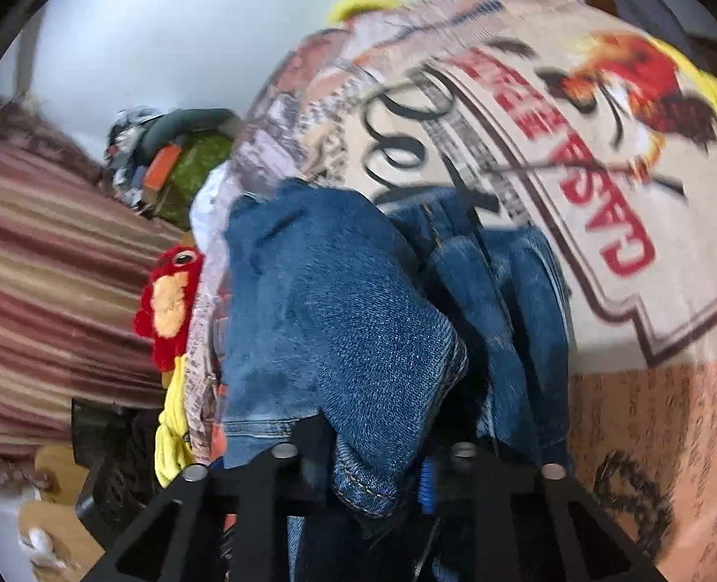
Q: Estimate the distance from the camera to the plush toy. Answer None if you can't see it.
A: 23.1 inches
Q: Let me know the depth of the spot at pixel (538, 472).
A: 2.3 inches
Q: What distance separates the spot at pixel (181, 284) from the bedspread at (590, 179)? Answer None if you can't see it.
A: 28.4 inches
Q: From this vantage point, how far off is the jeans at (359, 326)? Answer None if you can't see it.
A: 3.6 inches
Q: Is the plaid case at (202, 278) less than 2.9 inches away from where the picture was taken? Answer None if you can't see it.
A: None
